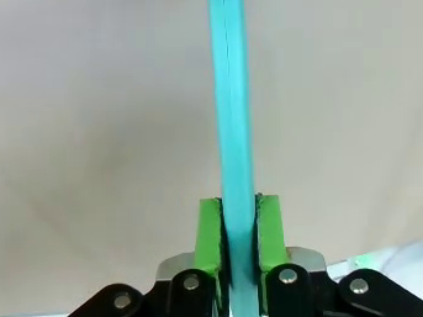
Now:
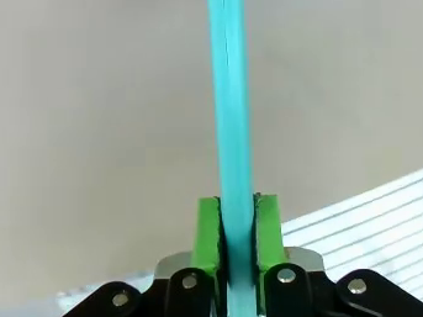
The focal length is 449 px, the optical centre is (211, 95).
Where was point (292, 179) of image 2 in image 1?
[12, 280]
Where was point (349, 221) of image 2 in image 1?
out of view
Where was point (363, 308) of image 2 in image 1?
on the gripper
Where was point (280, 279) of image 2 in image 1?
on the gripper
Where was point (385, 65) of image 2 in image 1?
[111, 196]
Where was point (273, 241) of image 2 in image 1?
on the gripper
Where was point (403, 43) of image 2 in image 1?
[135, 177]
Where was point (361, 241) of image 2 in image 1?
out of view
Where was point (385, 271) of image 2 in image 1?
out of view
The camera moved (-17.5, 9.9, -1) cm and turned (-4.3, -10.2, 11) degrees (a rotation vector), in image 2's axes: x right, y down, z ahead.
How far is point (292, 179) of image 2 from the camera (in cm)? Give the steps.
Match in image 1: (12, 280)
Lens distortion: too large to triangulate
Depth ≈ 44.9 cm
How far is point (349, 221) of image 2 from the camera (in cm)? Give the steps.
Match in image 1: out of view, so can't triangulate
Depth ≈ 62.4 cm
